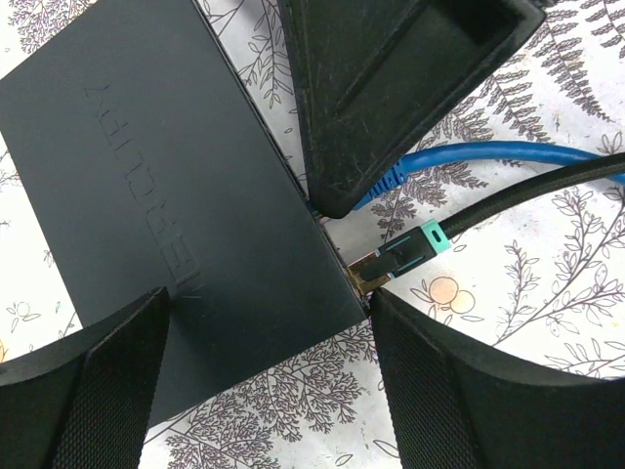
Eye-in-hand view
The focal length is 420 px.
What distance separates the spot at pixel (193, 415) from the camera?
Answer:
6.7 inches
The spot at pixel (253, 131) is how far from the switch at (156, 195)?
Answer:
1.7 inches
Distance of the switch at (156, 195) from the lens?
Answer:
5.9 inches
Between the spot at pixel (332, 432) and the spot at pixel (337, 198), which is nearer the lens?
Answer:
The spot at pixel (337, 198)
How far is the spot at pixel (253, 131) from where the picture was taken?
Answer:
5.7 inches
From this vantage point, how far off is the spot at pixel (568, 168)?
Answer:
5.4 inches
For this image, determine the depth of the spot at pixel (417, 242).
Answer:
5.5 inches
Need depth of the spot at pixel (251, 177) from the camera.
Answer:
5.7 inches
